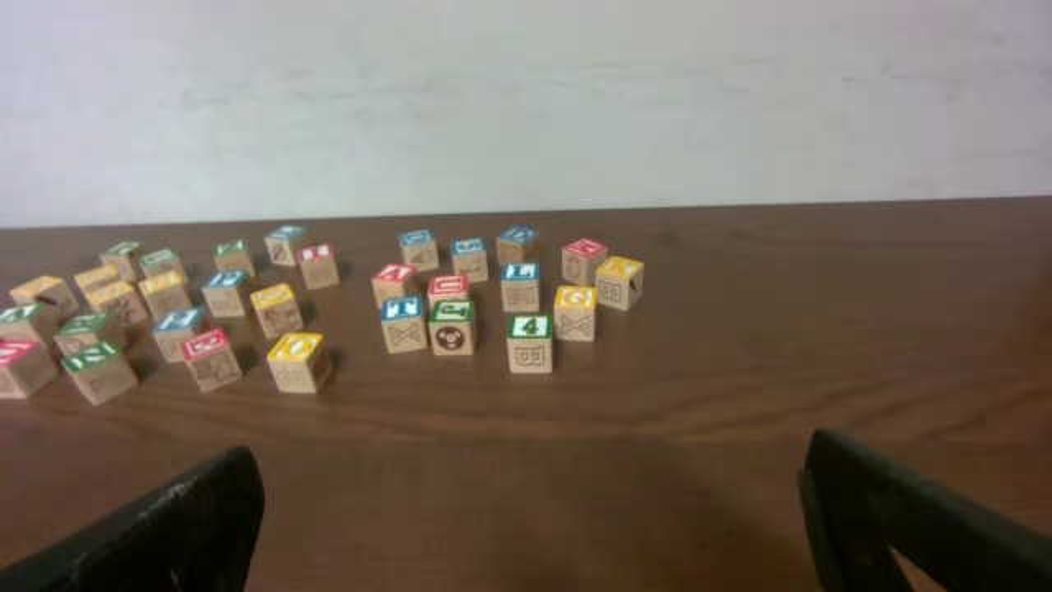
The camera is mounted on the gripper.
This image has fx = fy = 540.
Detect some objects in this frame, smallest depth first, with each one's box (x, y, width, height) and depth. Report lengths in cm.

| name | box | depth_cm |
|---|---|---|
| wooden alphabet block | [268, 332, 64, 61] | 35.5 |
| wooden alphabet block | [508, 316, 46, 57] | 36.2 |
| wooden alphabet block | [62, 340, 76, 65] | 36.8 |
| wooden alphabet block | [182, 327, 60, 66] | 37.0 |
| wooden alphabet block | [429, 299, 48, 56] | 38.6 |
| wooden alphabet block | [153, 308, 56, 55] | 39.6 |
| wooden alphabet block | [54, 312, 73, 43] | 39.8 |
| wooden alphabet block | [251, 283, 53, 56] | 42.2 |
| wooden alphabet block | [597, 257, 47, 54] | 42.6 |
| wooden alphabet block | [501, 263, 40, 49] | 42.8 |
| wooden alphabet block | [202, 268, 49, 49] | 44.9 |
| wooden alphabet block | [140, 271, 52, 50] | 45.5 |
| wooden alphabet block | [562, 238, 46, 48] | 45.8 |
| wooden alphabet block | [450, 238, 38, 45] | 47.6 |
| wooden alphabet block | [299, 243, 41, 46] | 48.5 |
| wooden alphabet block | [498, 225, 41, 41] | 48.5 |
| wooden alphabet block | [399, 229, 40, 42] | 49.8 |
| wooden alphabet block | [214, 238, 42, 38] | 50.6 |
| wooden alphabet block | [265, 225, 44, 41] | 52.5 |

